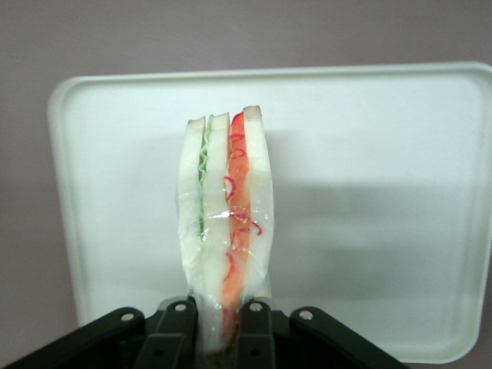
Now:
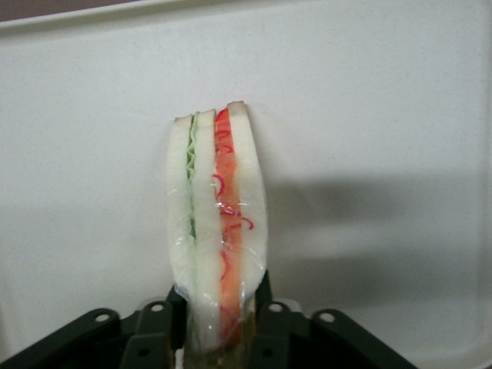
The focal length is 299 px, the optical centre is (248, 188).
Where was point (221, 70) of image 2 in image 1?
[288, 125]
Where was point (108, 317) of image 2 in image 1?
on the gripper
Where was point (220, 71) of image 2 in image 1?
[287, 126]
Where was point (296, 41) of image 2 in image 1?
[346, 111]
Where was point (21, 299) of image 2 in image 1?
[112, 276]
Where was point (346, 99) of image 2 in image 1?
[377, 156]
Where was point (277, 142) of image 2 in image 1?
[322, 181]
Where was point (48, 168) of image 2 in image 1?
[148, 182]
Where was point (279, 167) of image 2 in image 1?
[321, 200]
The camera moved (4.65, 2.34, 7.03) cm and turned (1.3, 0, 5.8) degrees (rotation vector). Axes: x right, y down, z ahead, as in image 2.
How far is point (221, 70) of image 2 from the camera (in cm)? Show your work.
Match in image 1: (288, 125)
Lens distortion: small
Corrected for the turn = (288, 125) rotated by (-1.3, 0, -5.8) degrees = (282, 128)
Shift in x = 282 - 221 = 61 px
Pixels from centre = 282 - 248 = 34 px
Depth = (focal length · move right - pixels from centre · move ahead) / shift = (299 · 4.65 - 34 · 7.03) / 61 = (1390.35 - 239.02) / 61 = 1151.33 / 61 = 18.9 cm
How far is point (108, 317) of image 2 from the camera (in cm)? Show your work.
Match in image 1: it moves with the camera, so can't triangulate
Depth by eye ≈ 10.9 cm
